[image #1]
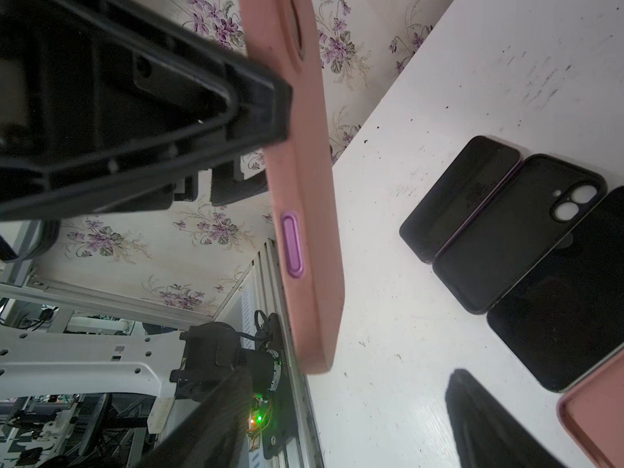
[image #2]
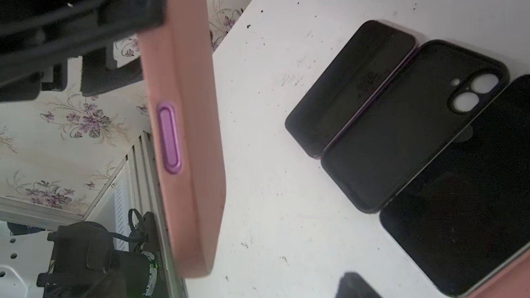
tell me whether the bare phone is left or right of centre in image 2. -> right
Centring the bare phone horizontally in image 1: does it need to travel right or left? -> left
